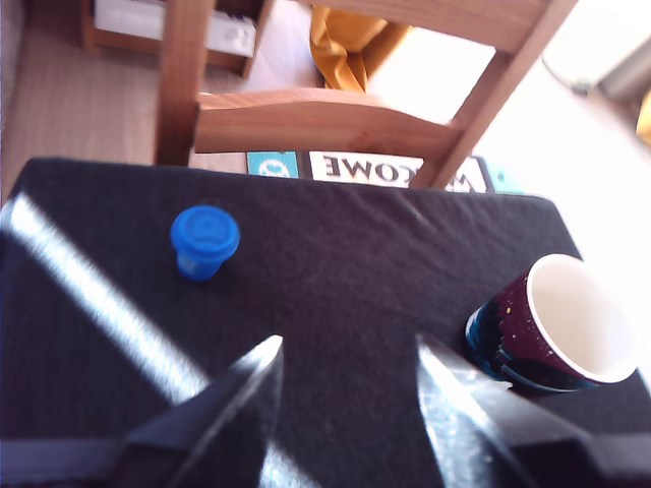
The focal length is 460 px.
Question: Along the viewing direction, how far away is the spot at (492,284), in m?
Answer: 0.368 meters

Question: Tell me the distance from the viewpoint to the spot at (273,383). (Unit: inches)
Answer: 4.7 inches

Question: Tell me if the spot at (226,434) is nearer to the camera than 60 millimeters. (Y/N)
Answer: N

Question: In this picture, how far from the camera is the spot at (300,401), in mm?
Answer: 272 millimeters

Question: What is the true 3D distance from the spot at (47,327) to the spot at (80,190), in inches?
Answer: 3.4 inches

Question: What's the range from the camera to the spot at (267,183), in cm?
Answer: 33.4 centimeters

